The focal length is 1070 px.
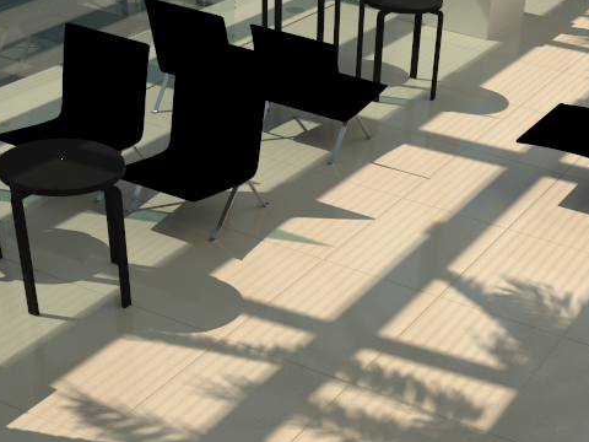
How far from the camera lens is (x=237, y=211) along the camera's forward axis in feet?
25.0

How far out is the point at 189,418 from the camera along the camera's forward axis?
5471 mm

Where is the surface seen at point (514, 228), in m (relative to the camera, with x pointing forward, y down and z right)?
(7.55, 0.04, 1.53)

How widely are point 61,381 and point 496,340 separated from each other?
2455 millimetres

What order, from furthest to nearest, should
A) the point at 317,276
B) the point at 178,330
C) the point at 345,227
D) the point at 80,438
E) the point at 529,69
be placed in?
the point at 529,69 → the point at 345,227 → the point at 317,276 → the point at 178,330 → the point at 80,438

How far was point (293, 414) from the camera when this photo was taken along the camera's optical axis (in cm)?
552

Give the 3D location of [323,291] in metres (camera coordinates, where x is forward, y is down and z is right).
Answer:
(6.68, 0.42, 0.17)

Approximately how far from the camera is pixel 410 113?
9393 millimetres

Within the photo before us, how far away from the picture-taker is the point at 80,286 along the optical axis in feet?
21.8

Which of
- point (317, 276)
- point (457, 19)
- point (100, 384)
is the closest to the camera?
point (100, 384)

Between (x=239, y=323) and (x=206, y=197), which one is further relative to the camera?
(x=206, y=197)

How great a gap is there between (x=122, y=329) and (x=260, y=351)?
804mm

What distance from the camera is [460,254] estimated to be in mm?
7176

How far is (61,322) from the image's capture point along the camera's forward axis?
626 cm

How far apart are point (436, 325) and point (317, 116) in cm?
328

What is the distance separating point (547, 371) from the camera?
5953mm

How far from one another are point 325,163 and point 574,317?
2.58m

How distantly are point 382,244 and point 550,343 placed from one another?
148 centimetres

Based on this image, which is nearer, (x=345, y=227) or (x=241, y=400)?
(x=241, y=400)

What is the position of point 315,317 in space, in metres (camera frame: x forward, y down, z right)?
(6.40, 0.56, 0.12)

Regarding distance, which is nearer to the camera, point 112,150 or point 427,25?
point 112,150

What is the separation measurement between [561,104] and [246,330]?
353 centimetres

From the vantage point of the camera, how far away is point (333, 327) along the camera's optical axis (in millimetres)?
6307
